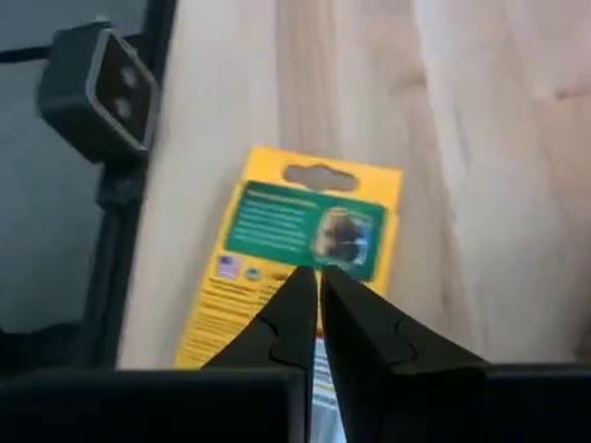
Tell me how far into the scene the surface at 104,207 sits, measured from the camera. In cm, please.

19.3 cm

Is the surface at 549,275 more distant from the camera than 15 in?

no

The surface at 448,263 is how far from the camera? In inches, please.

6.5 in

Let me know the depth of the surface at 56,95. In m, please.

0.157 m

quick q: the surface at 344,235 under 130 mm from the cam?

no

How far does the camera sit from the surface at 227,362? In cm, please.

6.0 cm

